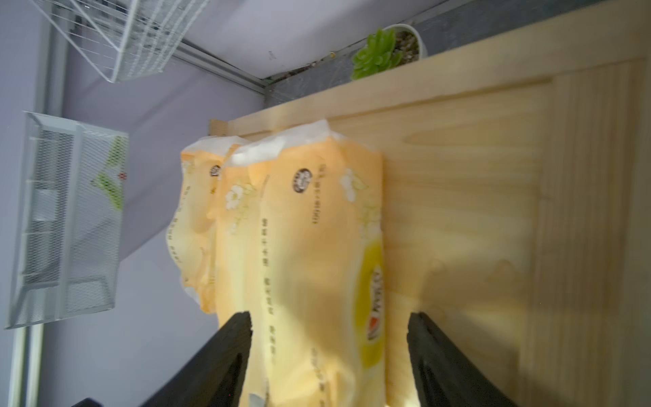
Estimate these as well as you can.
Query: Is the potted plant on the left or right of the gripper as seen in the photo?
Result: right
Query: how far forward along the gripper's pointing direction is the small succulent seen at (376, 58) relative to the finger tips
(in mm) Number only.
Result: 223
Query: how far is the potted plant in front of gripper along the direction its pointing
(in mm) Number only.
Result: 226
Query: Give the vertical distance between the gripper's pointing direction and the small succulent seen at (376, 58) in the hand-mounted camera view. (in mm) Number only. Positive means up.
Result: +103
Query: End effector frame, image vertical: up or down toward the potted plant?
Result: up
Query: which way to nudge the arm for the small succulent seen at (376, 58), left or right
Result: right
